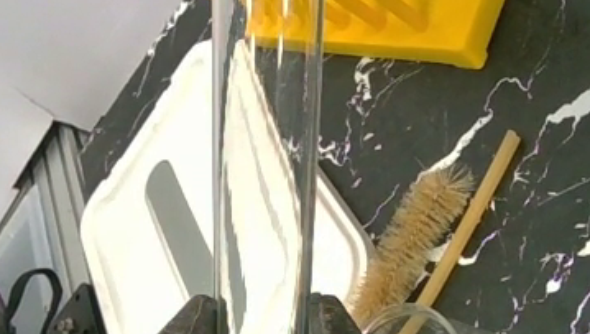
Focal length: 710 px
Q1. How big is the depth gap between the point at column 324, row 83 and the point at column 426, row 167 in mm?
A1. 85 mm

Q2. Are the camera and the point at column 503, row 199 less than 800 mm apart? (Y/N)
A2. Y

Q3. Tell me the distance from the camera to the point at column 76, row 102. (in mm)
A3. 746 mm

